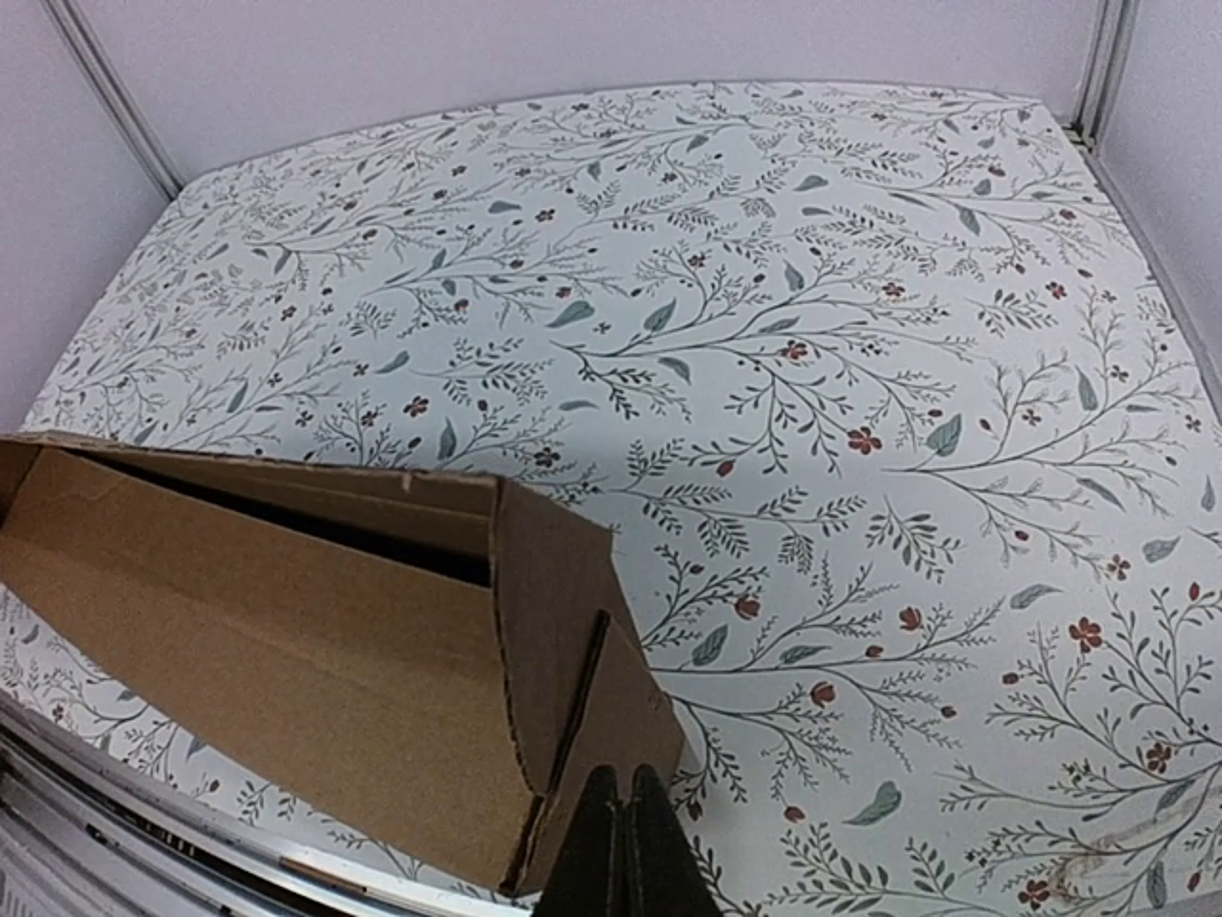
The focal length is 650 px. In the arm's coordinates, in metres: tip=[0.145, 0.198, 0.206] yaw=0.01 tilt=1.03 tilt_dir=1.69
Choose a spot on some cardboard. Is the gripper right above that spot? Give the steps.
Cardboard: pixel (329, 673)
Where the gripper would land: (705, 819)
Gap right in the image: about -0.070 m
Gap up in the image: about 0.026 m
Image right, in the arm's axes = (cos(yaw), sin(yaw)) = (cos(0.01), sin(0.01)) = (1.000, 0.010)
Image up, in the arm's axes = (-sin(yaw), cos(yaw)) = (-0.010, 1.000)
Move = gap right * image right + gap up * image up = -0.070 * (1.000, 0.010) + 0.026 * (-0.010, 1.000) = (-0.070, 0.025) m
Goal = tip + move = (0.145, 0.198) + (-0.070, 0.025) = (0.075, 0.223) m
Distance to move = sqrt((-0.070)^2 + 0.025^2) = 0.074 m
Lined up (within 0.02 m)? 0.074 >= 0.02, so no
